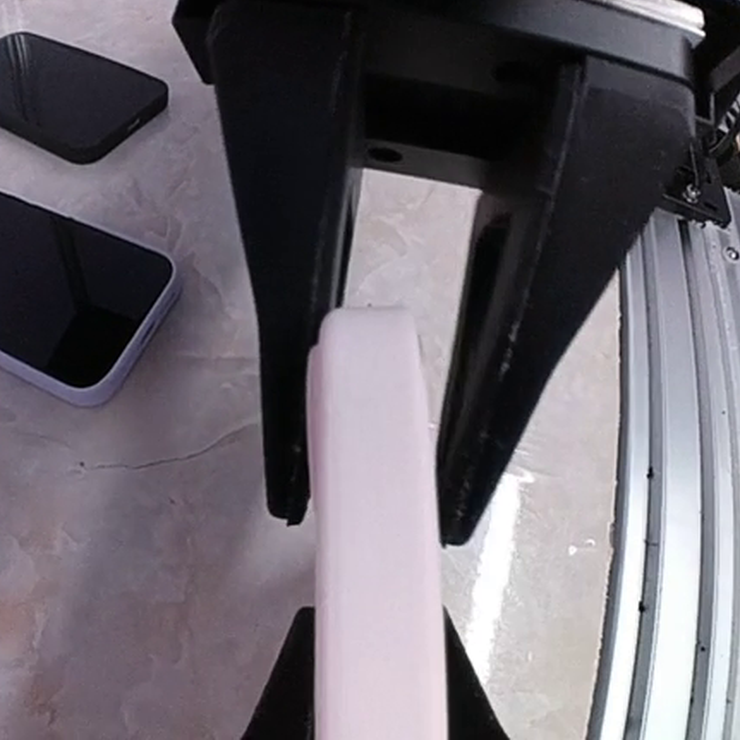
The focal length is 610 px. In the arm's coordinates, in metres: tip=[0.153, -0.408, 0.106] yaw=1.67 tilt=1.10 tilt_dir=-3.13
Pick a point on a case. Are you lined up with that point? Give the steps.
Case: at (368, 605)
Spot straight below the gripper: (368, 628)
Offset right in the image ≈ -0.006 m
Offset up in the image ≈ -0.003 m
Image right, in the arm's axes = (cos(yaw), sin(yaw)) = (cos(1.67), sin(1.67)) = (-0.099, 0.995)
Image up, in the arm's axes = (-sin(yaw), cos(yaw)) = (-0.995, -0.099)
Move = offset right · image right + offset up · image up = -0.006 · (-0.099, 0.995) + (-0.003) · (-0.995, -0.099) = (0.004, -0.006) m
New position = tip + move = (0.153, -0.408) + (0.004, -0.006) = (0.157, -0.414) m
Length of the move = √(0.004² + (-0.006)²) = 0.007 m
Lined up (within 0.02 m)? 0.007 < 0.02, so yes
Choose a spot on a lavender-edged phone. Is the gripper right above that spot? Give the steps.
Lavender-edged phone: at (18, 284)
Spot straight below the gripper: (368, 628)
Offset right in the image ≈ -0.129 m
Offset up in the image ≈ 0.135 m
Image right, in the arm's axes = (cos(yaw), sin(yaw)) = (cos(1.67), sin(1.67)) = (-0.099, 0.995)
Image up, in the arm's axes = (-sin(yaw), cos(yaw)) = (-0.995, -0.099)
Move = offset right · image right + offset up · image up = -0.129 · (-0.099, 0.995) + 0.135 · (-0.995, -0.099) = (-0.122, -0.142) m
New position = tip + move = (0.153, -0.408) + (-0.122, -0.142) = (0.031, -0.550) m
Length of the move = √((-0.122)² + (-0.142)²) = 0.187 m
Lined up (within 0.02 m)? 0.187 ≥ 0.02, so no
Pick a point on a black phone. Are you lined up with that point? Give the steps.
Black phone: at (52, 97)
Spot straight below the gripper: (368, 628)
Offset right in the image ≈ -0.162 m
Offset up in the image ≈ 0.272 m
Image right, in the arm's axes = (cos(yaw), sin(yaw)) = (cos(1.67), sin(1.67)) = (-0.099, 0.995)
Image up, in the arm's axes = (-sin(yaw), cos(yaw)) = (-0.995, -0.099)
Move = offset right · image right + offset up · image up = -0.162 · (-0.099, 0.995) + 0.272 · (-0.995, -0.099) = (-0.255, -0.188) m
New position = tip + move = (0.153, -0.408) + (-0.255, -0.188) = (-0.102, -0.596) m
Length of the move = √((-0.255)² + (-0.188)²) = 0.317 m
Lined up (within 0.02 m)? 0.317 ≥ 0.02, so no
